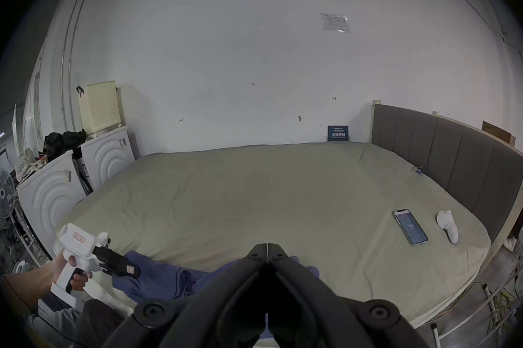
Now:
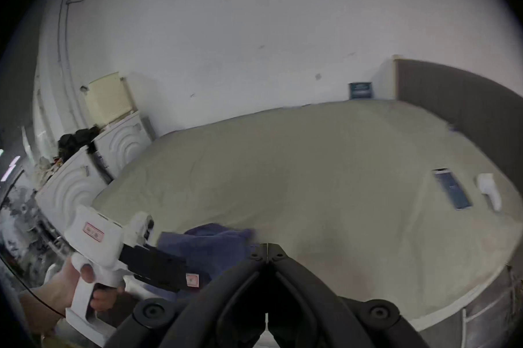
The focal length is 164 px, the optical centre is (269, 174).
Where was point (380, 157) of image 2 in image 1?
[347, 200]
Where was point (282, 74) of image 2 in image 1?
[267, 112]
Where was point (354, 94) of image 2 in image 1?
[332, 136]
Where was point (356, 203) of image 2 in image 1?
[321, 241]
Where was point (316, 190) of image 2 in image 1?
[286, 228]
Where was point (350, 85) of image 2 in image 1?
[329, 127]
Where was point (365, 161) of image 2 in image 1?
[333, 203]
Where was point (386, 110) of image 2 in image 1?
[360, 154]
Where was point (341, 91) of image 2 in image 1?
[320, 133]
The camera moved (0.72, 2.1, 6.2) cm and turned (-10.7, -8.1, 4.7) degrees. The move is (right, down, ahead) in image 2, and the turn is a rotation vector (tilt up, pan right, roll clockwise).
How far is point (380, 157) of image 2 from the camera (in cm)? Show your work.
Same point in image 1: (347, 200)
Lens distortion: too large to triangulate
Depth by eye ≈ 41.3 cm
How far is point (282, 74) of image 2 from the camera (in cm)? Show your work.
Same point in image 1: (267, 112)
Lens distortion: too large to triangulate
Depth by eye ≈ 100.0 cm
